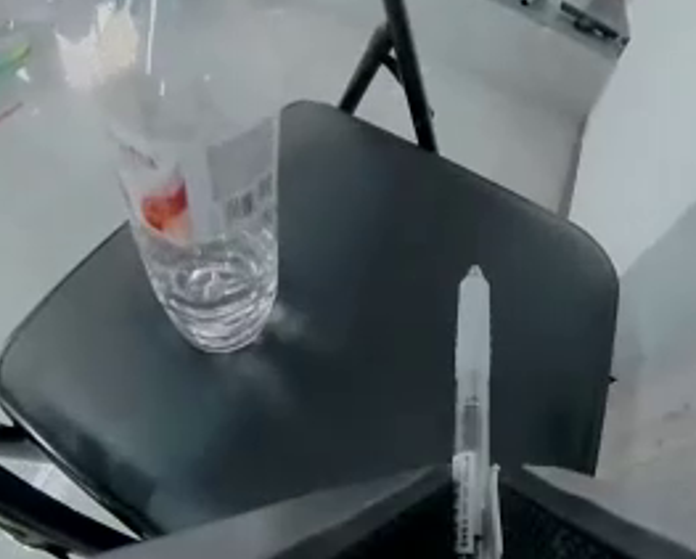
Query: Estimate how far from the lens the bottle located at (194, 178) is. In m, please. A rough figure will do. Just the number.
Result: 0.14
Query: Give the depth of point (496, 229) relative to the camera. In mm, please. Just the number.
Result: 336
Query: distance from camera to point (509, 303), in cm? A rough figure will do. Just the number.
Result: 29
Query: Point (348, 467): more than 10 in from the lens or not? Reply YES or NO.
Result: NO
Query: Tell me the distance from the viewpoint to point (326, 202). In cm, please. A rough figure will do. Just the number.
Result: 33
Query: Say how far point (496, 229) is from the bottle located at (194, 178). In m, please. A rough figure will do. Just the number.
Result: 0.27
